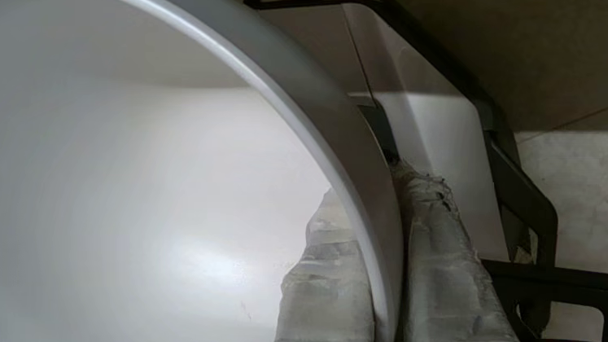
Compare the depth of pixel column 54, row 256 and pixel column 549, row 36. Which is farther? Pixel column 549, row 36.
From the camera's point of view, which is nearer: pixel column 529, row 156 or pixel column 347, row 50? Pixel column 347, row 50.
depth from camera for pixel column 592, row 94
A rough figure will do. 25in.
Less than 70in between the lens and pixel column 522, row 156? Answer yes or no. Yes.
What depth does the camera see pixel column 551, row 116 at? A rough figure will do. 26in.
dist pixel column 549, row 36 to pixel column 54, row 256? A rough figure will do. 25in.
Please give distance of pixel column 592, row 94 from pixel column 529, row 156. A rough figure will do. 4in.
